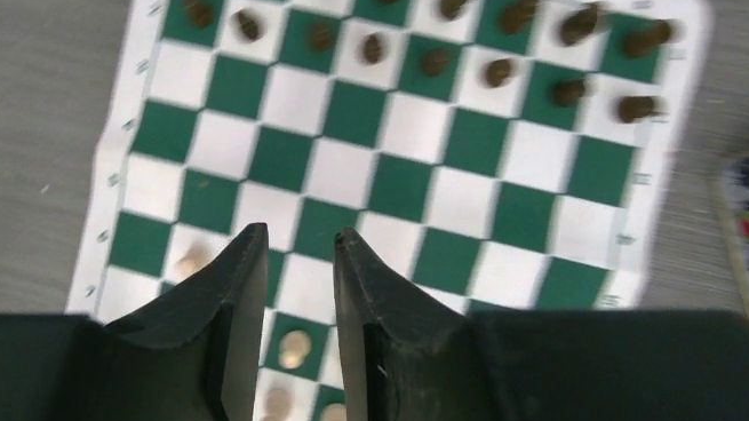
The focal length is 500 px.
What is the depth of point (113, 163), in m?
0.309
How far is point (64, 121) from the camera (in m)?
0.314
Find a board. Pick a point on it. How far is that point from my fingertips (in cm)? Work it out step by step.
Where the fingertips would meet: pixel (297, 236), depth ≈ 14.9 cm
Board: pixel (496, 187), depth ≈ 29.2 cm
Forward = object depth − fingertip depth = 29.2 − 14.9 = 14.3 cm
Right of the fingertips ≈ 11.5 cm
Down from the fingertips ≈ -1.2 cm
Total distance = √(forward² + right² + down²) = √(14.3² + 11.5² + (-1.2)²) = 18.4 cm
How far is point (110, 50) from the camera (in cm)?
31.1
